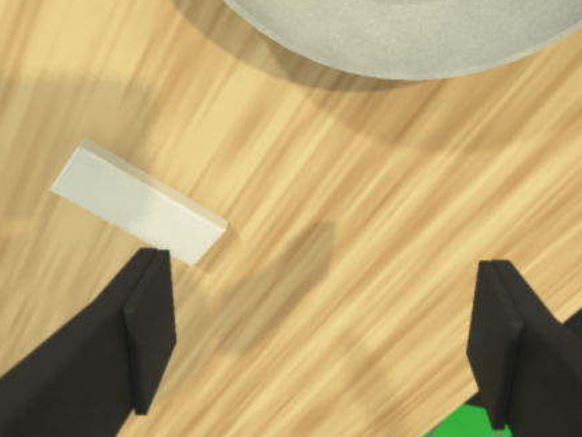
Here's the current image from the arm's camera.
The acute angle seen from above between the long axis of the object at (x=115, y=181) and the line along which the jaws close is 38°.
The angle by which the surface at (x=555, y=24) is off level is 80°.
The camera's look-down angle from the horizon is 53°.
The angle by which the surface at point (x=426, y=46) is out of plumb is 24°.
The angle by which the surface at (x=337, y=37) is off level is 67°.
